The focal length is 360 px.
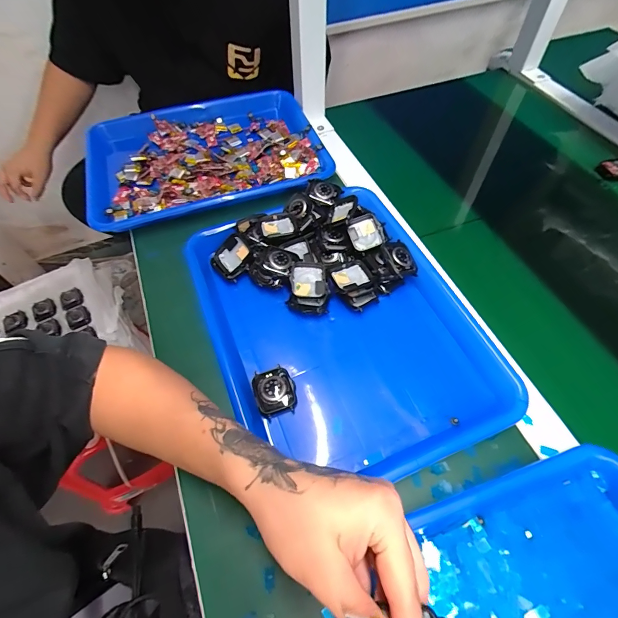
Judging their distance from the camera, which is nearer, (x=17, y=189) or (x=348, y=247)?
(x=348, y=247)

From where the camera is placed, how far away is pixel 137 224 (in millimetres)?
457

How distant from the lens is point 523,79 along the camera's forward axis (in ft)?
2.195

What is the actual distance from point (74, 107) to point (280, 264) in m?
0.819

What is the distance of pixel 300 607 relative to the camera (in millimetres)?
267

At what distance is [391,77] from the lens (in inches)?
44.68

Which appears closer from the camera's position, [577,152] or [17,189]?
[577,152]

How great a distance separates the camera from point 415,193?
876 mm

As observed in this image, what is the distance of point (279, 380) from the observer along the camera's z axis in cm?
34.8

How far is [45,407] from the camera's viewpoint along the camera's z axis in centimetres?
28.5

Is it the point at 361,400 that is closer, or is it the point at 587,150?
the point at 361,400

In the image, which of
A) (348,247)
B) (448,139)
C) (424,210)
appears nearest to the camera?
(348,247)

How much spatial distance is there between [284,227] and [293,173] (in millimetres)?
128

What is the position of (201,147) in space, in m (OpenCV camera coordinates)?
(-0.165, -0.248, 0.556)

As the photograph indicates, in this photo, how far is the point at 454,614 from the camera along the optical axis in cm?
25.7

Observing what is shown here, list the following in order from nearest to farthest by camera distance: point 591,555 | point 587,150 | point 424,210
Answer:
point 591,555
point 587,150
point 424,210

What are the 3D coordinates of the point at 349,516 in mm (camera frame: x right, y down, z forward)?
(22, 114, 198)

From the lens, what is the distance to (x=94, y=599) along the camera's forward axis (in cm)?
33.7

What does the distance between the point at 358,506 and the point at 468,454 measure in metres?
0.168

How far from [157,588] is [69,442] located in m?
0.166

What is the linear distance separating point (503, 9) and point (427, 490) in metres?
1.395

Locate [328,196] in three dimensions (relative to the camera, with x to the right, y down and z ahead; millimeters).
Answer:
(24, -140, 452)

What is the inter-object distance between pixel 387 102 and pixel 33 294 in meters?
0.759
